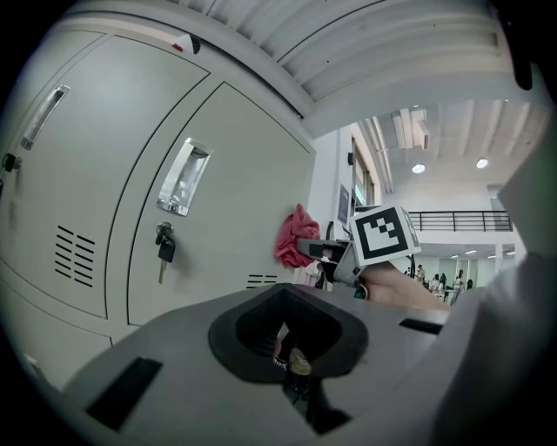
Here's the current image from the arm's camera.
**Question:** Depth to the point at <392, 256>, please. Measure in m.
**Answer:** Somewhere near 0.114 m.

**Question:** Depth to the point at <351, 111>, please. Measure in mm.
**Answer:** I'd say 784 mm.

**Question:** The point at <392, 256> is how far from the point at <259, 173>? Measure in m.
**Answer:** I'd say 0.232 m.

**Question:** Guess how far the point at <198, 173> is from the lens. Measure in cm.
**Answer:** It's roughly 16.1 cm from the lens.

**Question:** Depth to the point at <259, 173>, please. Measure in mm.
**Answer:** Looks like 229 mm.

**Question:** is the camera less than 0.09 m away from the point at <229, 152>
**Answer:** no

